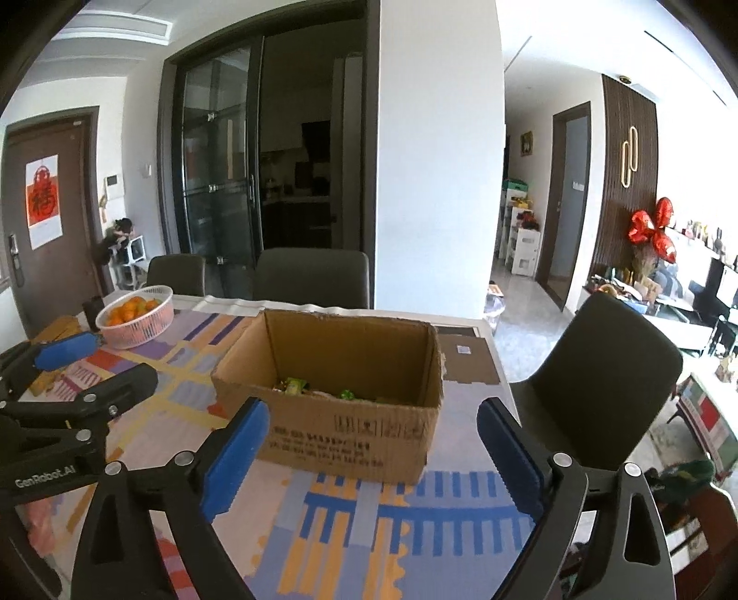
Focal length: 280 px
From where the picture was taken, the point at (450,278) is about 1.43 m away.
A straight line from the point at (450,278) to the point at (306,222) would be 2.50 m long.
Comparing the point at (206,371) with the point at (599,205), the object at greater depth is the point at (599,205).
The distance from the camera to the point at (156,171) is 1.38 m.
